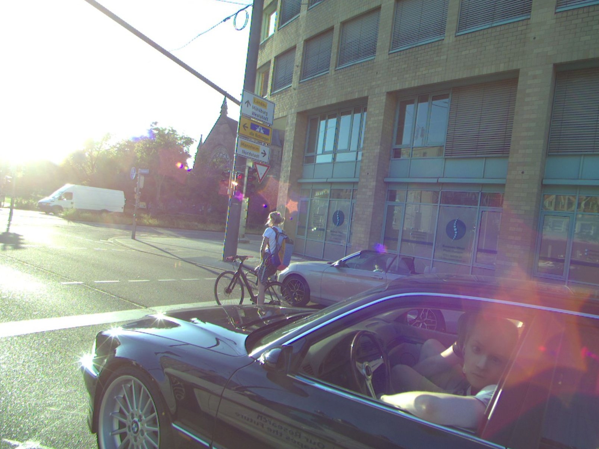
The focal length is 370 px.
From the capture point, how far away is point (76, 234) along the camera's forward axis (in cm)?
1861

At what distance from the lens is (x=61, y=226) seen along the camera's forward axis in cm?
2114

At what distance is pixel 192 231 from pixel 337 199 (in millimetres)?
17913

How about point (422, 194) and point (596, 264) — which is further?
point (422, 194)

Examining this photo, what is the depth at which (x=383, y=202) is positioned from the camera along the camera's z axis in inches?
575

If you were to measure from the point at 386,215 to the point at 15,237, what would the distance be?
13621 millimetres

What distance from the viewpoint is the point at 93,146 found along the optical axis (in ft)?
266

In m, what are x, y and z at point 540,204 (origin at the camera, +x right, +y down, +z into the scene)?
(7.29, -0.58, 10.81)

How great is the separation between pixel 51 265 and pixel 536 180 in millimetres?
12907

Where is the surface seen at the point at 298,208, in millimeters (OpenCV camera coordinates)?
(2, -770, 18864)

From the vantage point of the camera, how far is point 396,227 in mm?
14300

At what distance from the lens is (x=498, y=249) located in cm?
1093

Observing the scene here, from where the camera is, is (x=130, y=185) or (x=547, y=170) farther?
(x=130, y=185)

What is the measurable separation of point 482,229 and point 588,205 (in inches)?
155

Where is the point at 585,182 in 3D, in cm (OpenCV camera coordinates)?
(808, -114, 1005)

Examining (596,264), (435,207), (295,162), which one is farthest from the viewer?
(295,162)

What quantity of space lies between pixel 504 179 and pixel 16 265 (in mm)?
13178

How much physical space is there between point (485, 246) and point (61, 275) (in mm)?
11782

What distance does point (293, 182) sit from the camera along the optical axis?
734 inches

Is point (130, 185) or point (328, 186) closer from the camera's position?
point (328, 186)

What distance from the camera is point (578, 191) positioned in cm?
1036

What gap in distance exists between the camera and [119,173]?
242 feet

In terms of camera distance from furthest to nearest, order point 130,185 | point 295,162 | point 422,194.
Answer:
point 130,185 → point 295,162 → point 422,194
